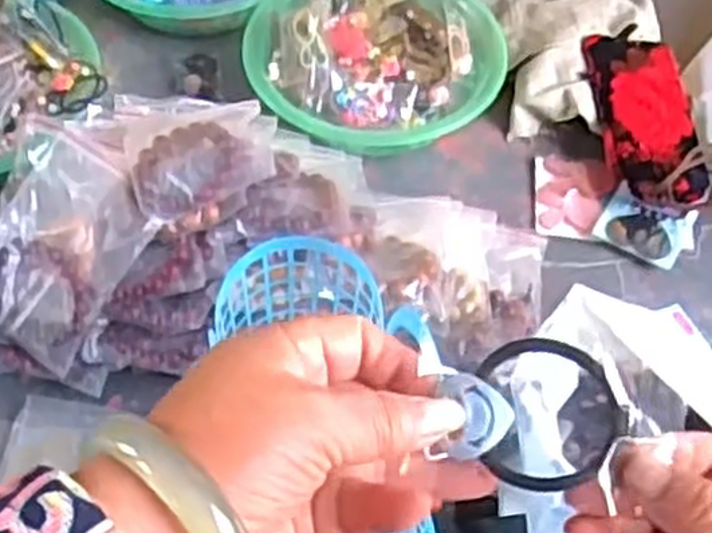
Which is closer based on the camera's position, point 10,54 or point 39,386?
point 39,386

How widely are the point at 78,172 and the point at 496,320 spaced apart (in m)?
0.349

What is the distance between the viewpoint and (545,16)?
0.971 metres

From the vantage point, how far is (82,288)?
0.725 meters

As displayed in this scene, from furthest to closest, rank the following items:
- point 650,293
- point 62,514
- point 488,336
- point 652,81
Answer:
point 652,81 → point 650,293 → point 488,336 → point 62,514

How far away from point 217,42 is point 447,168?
0.925 feet

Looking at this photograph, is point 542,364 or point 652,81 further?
point 652,81

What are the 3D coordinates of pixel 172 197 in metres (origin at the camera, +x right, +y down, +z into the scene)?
(-0.138, -0.052, 0.729)

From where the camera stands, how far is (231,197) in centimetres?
74.7

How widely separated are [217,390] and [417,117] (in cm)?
64.8

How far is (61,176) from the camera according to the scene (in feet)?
2.504

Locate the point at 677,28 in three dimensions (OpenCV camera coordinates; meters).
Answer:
(0.348, -0.258, 1.049)

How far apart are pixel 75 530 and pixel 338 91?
0.657 metres

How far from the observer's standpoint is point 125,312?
73.9 cm

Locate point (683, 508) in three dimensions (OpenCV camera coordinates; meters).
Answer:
(0.103, 0.076, 0.304)

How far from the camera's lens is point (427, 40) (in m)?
0.932

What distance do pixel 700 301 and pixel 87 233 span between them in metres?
0.510

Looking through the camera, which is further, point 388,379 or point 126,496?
point 388,379

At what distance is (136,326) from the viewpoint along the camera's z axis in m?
0.745

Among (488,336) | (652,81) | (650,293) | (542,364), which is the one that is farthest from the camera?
(652,81)

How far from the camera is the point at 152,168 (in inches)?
29.36

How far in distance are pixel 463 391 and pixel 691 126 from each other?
67.3cm

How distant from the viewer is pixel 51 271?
0.728 metres
